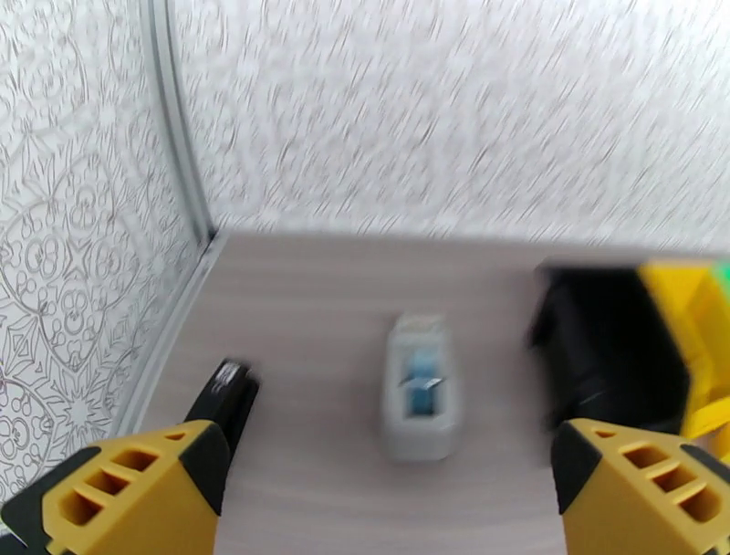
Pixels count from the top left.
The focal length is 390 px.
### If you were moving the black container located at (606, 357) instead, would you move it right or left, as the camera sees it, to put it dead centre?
Left.

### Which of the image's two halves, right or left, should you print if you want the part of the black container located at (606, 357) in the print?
Right.

